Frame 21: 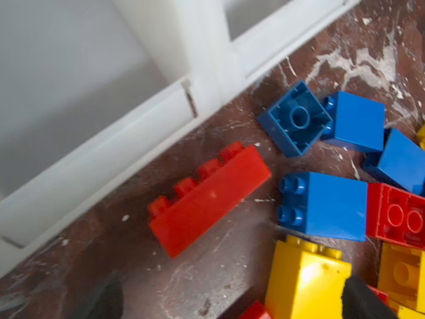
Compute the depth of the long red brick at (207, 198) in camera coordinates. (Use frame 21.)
14.6 cm
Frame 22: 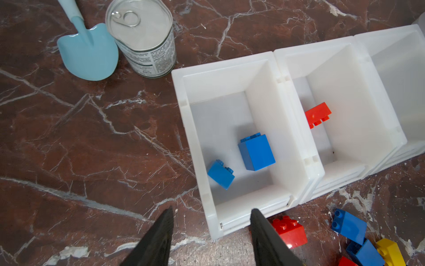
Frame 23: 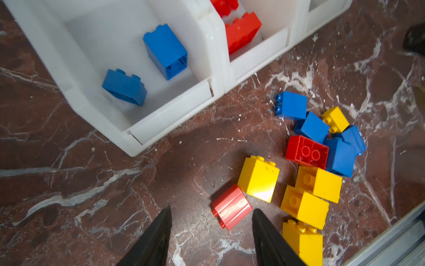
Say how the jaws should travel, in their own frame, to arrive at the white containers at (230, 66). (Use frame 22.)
Right: 2.2 cm, up: 7.4 cm, forward: 11.5 cm
